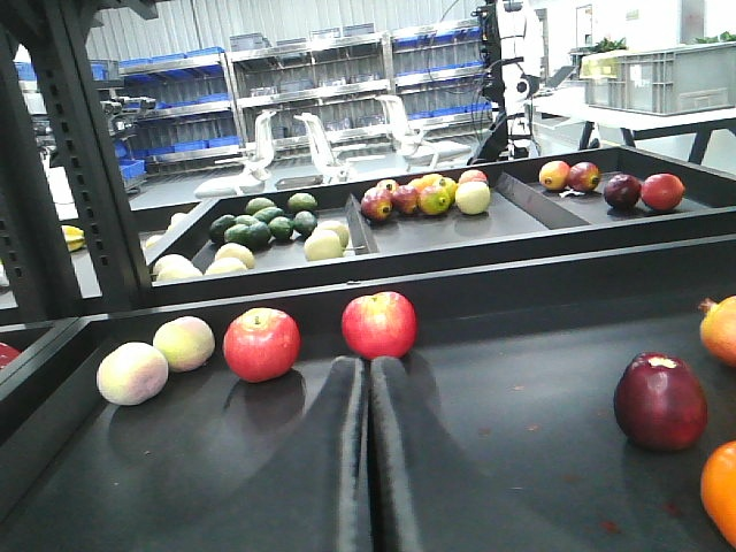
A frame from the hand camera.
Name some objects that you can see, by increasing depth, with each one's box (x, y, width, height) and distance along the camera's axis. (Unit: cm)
orange fruit: [700, 442, 36, 104]; 41.4 cm
red apple: [614, 352, 93, 99]; 49.2 cm
orange fruit: [699, 296, 37, 71]; 60.6 cm
red apple: [223, 307, 78, 76]; 70.7 cm
red apple: [342, 291, 75, 69]; 71.7 cm
red apple: [641, 174, 44, 38]; 115.4 cm
red apple: [604, 174, 38, 35]; 121.4 cm
red apple: [361, 187, 31, 35]; 138.3 cm
red apple: [566, 162, 34, 30]; 139.2 cm
red apple: [392, 185, 27, 30]; 141.7 cm
red apple: [538, 160, 32, 31]; 145.1 cm
red apple: [458, 169, 30, 15]; 150.6 cm
gray plastic crate: [585, 43, 151, 72]; 194.6 cm

